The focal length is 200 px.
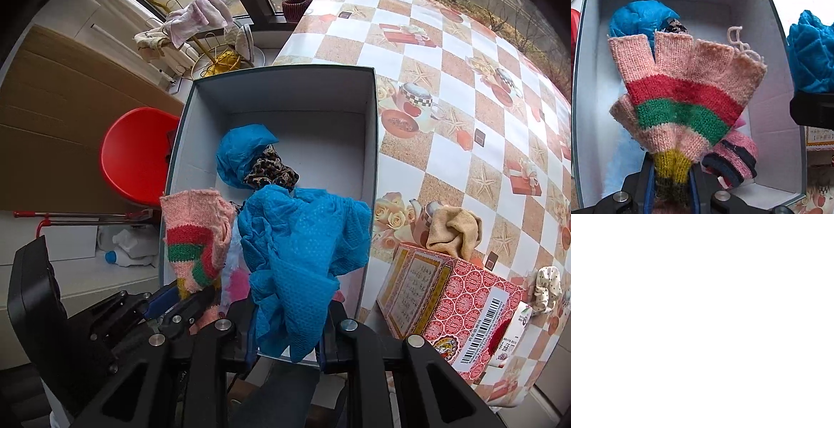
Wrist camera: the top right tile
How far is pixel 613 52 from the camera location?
0.330 ft

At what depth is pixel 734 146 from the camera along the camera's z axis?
0.218 meters

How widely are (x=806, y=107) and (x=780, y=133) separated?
0.389 ft

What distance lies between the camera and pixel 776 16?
0.203m

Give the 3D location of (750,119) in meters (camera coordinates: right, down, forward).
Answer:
(0.066, 0.016, 0.270)

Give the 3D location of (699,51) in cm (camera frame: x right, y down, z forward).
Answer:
(-0.1, -3.4, 12.0)

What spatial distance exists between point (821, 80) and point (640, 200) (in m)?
0.109

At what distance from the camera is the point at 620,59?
3.99 inches

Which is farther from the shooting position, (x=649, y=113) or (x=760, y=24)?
(x=760, y=24)

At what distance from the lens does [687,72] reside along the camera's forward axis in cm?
12.0

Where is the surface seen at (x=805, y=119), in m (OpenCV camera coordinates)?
(0.060, 0.007, 0.105)

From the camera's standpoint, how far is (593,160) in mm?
165

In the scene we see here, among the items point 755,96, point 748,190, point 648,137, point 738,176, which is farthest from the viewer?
point 755,96

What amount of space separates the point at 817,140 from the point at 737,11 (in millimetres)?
211

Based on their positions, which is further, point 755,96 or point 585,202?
point 755,96

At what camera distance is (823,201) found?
0.971 feet

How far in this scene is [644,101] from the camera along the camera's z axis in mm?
101

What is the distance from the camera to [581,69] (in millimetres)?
136

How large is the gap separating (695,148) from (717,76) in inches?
1.68

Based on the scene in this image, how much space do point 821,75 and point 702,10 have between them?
0.233m

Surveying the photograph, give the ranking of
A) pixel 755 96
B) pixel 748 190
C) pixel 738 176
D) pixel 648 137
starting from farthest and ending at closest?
pixel 755 96 > pixel 748 190 > pixel 738 176 > pixel 648 137

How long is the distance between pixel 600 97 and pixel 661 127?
14.8cm
